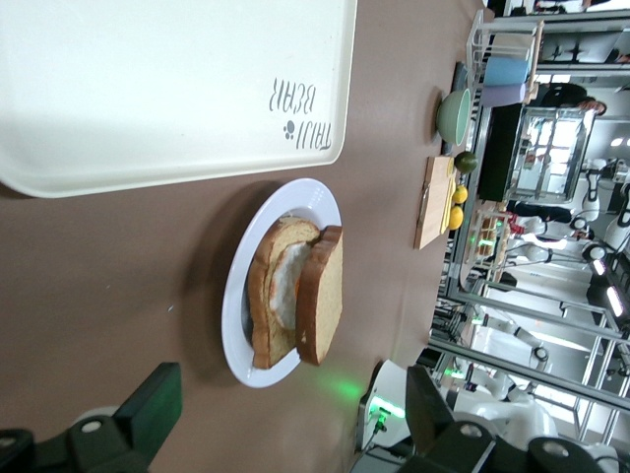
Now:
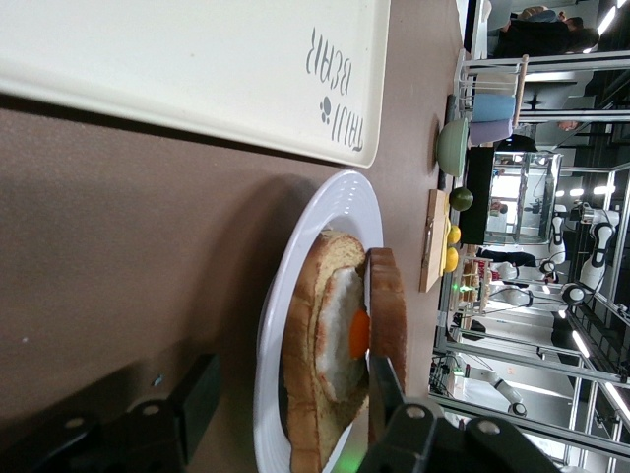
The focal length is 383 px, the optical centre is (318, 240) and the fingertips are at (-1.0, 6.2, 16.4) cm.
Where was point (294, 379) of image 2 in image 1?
[256, 313]
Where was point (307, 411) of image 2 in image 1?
[263, 332]
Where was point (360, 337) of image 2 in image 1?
[300, 291]
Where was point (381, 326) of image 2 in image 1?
[306, 287]
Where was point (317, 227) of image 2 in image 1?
[271, 219]
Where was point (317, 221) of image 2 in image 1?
[271, 215]
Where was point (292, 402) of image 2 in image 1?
[255, 326]
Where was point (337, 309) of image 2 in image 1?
[284, 272]
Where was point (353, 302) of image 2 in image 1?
[300, 266]
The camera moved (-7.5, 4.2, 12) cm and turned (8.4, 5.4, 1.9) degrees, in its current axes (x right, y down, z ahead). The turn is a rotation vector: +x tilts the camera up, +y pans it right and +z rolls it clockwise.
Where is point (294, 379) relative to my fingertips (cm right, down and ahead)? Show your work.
Match in image 1: (256, 313)
Lens distortion: small
Without the rotation = (256, 313) rotated by (-8.4, -5.4, -1.9) degrees = (218, 378)
Disparity in x = 218 - 294 = -76 px
Pixels from centre = 218 - 318 = -100 px
Depth = (focal length * move right - pixels from centre * move ahead) / disparity = (383 * (-7.5) - (-100) * 12) / (-76) = (-2872.5 - (-1200)) / (-76) = -1672.5 / (-76) = 22.0 cm
Right of the camera = (x - centre x) * depth / focal length = (294 - 318) * 22.0 / 383 = -1.4 cm
Down from the camera = (y - centre y) * depth / focal length = (379 - 240) * 22.0 / 383 = 8.0 cm
Offset = (right, down, depth) - fingertips = (-1.4, 8.0, 22.0) - (-1.0, 6.2, 16.4) = (-0.4, 1.8, 5.6) cm
Would the fingertips close on that exact spot? no
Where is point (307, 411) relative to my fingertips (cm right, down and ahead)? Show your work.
Match in image 1: (263, 332)
Lens distortion: small
Without the rotation = (263, 332) rotated by (-8.4, -5.4, -1.9) degrees = (226, 399)
Disparity in x = 226 - 307 = -81 px
Pixels from centre = 226 - 318 = -92 px
Depth = (focal length * move right - pixels from centre * move ahead) / disparity = (383 * (-7.5) - (-92) * 12) / (-81) = (-2872.5 - (-1104)) / (-81) = -1768.5 / (-81) = 21.8 cm
Right of the camera = (x - centre x) * depth / focal length = (307 - 318) * 21.8 / 383 = -0.6 cm
Down from the camera = (y - centre y) * depth / focal length = (411 - 240) * 21.8 / 383 = 9.7 cm
Offset = (right, down, depth) - fingertips = (-0.6, 9.7, 21.8) - (-1.0, 6.2, 16.4) = (0.4, 3.5, 5.4) cm
Would the fingertips close on that exact spot? no
